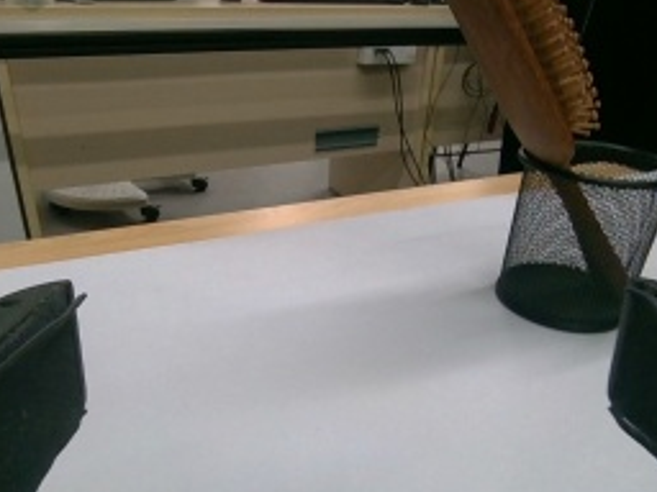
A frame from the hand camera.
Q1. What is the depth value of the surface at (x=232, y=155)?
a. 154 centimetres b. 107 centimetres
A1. a.

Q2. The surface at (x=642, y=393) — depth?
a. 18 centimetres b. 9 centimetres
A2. b.

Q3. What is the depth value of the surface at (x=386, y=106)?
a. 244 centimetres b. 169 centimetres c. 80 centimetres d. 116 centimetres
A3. b.

